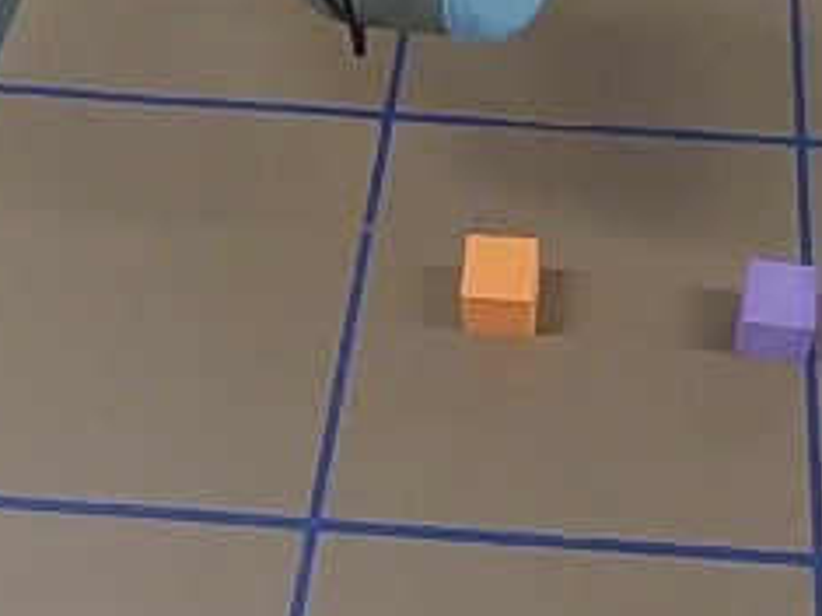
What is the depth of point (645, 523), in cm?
101.9
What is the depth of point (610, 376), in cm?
109.2
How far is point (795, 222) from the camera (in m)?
1.184
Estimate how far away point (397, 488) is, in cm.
103.6
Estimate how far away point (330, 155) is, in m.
1.221
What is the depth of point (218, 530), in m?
1.017
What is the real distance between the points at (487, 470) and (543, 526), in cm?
6.5
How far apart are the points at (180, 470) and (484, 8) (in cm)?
47.7
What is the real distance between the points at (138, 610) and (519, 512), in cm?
29.8
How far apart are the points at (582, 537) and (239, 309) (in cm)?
35.9
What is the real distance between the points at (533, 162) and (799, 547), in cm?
42.4
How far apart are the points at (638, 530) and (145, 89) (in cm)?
64.2
